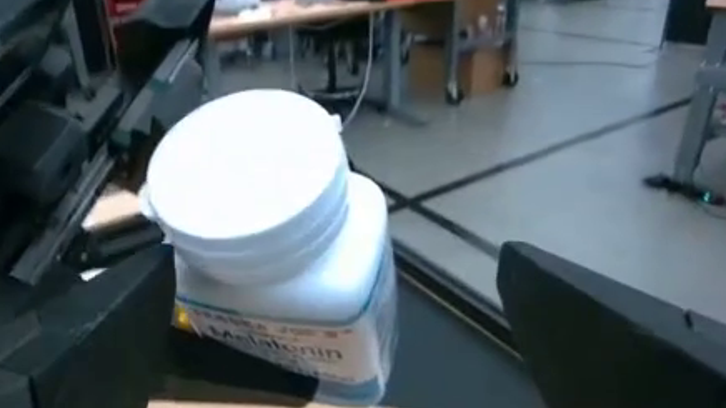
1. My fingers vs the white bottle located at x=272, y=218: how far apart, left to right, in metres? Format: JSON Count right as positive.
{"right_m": -0.013}
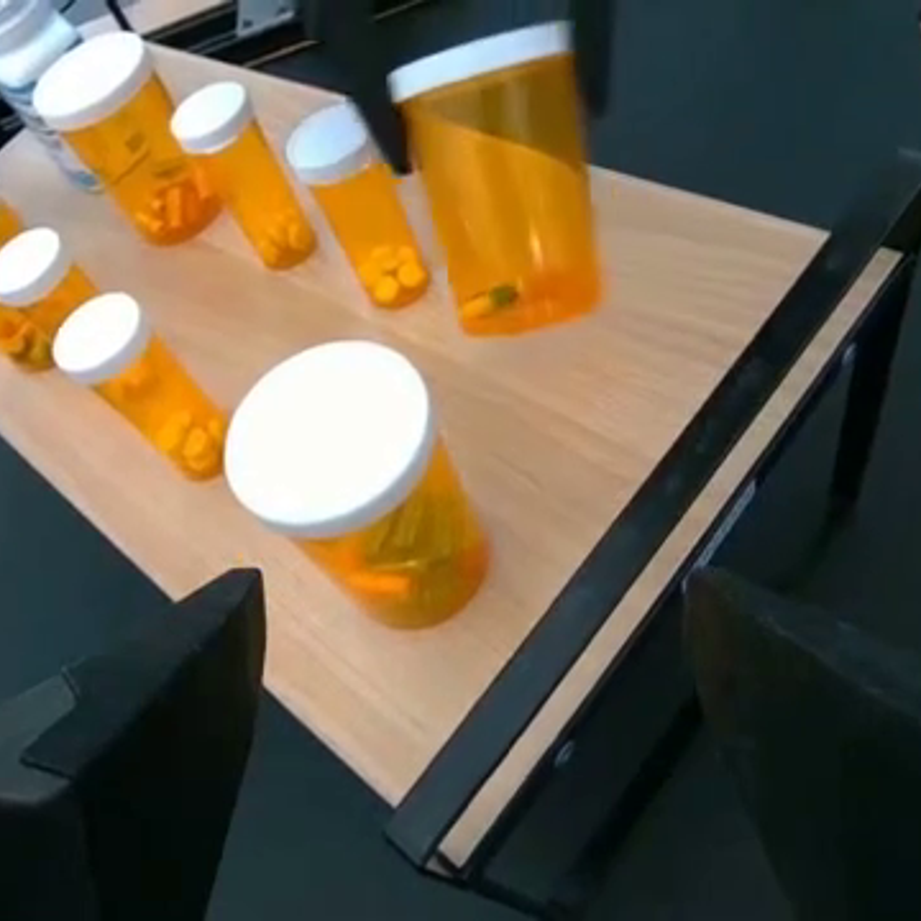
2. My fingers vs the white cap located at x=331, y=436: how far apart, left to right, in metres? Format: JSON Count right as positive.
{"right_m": -0.023}
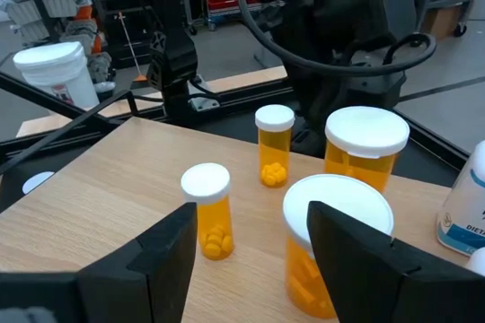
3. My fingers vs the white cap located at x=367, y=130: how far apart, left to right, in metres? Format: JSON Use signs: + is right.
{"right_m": 0.072}
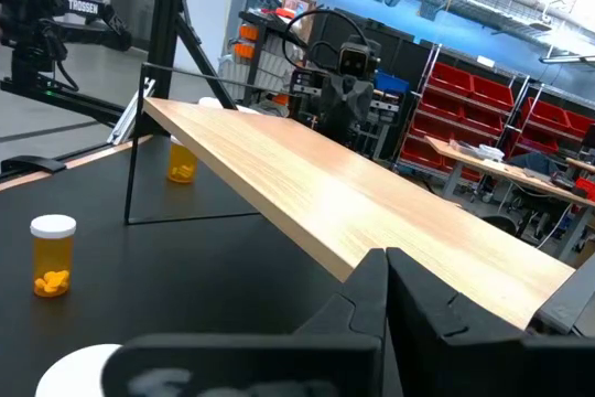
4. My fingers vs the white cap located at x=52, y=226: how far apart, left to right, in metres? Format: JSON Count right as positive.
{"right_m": -0.233}
